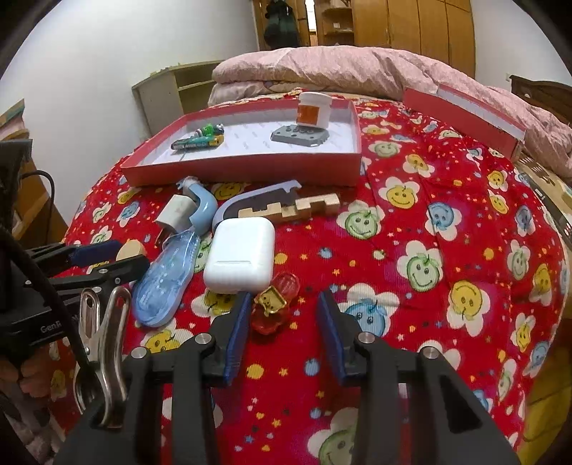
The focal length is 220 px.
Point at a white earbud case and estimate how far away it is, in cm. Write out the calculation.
Position in the image: (240, 259)
Opposite edges: (208, 253), (274, 257)
Apparent size = sqrt((274 - 208)**2 + (257 - 253)**2) = 66 px
Physical size ~ 4.1 cm
Distance = focal length * physical size / apparent size = 220 * 4.1 / 66 = 13.7 cm
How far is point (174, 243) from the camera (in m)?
0.151
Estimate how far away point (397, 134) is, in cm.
24.6
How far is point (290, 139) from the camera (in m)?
0.233
